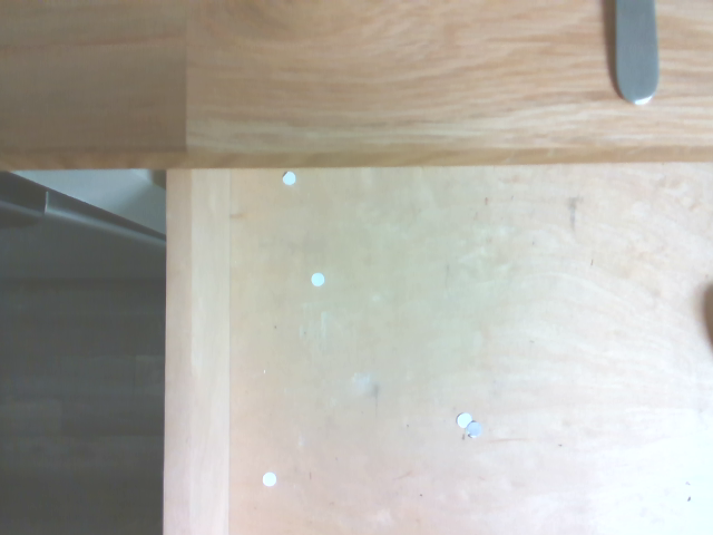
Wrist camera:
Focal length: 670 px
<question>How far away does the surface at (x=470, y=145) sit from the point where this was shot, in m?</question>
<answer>0.21 metres.</answer>
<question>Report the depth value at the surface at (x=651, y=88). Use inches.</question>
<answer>About 8 inches from the camera.</answer>
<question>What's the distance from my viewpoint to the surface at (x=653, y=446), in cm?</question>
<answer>Close to 39 centimetres.</answer>
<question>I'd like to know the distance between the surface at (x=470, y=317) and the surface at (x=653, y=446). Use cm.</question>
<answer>Around 13 centimetres.</answer>
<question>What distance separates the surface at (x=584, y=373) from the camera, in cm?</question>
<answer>It's about 40 centimetres away.</answer>
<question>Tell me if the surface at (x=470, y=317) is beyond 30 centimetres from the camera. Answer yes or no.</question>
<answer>Yes.</answer>
